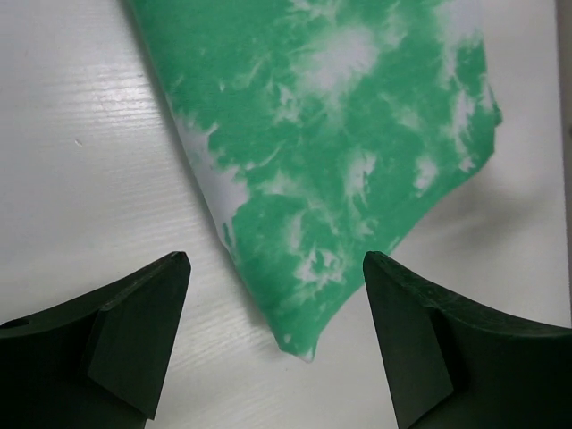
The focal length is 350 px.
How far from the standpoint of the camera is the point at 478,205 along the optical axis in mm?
378

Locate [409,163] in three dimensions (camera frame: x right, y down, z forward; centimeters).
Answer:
(9.3, -4.3, 26.7)

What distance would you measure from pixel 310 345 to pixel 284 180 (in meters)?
0.11

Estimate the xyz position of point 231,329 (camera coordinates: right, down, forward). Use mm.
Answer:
(-41, 78, 248)

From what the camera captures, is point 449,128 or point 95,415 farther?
point 449,128

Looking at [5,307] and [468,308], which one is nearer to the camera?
[468,308]

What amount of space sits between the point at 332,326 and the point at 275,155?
153 millimetres

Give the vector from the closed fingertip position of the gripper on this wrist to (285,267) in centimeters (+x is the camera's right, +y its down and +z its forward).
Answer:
(0.4, 1.5, 7.6)

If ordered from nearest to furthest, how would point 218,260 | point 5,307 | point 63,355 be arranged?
point 63,355
point 5,307
point 218,260

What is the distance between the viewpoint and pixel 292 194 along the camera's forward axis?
0.23m

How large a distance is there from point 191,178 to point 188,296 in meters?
0.08

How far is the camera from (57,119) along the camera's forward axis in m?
0.19

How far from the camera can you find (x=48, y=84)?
18.7 cm

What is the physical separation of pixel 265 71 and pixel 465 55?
0.18 m

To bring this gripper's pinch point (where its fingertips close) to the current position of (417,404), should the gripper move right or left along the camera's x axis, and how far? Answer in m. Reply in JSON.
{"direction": "right", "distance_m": 0.039}

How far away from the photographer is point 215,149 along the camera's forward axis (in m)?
0.21

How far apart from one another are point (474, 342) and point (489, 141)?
0.29 m

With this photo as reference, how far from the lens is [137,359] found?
0.328 feet

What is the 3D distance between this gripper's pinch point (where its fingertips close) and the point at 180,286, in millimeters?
40

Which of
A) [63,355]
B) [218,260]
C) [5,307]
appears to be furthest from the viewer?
[218,260]

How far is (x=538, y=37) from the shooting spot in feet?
1.37

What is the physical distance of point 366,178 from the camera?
252mm

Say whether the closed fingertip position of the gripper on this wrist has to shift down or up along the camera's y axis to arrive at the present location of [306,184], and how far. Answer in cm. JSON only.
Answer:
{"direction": "up", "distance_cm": 3.9}

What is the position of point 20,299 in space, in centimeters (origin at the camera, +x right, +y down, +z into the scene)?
(-14.6, 4.4, 18.8)

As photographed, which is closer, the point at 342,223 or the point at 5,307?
the point at 5,307

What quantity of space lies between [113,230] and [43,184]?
0.142ft

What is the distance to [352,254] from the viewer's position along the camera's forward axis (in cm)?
24.7
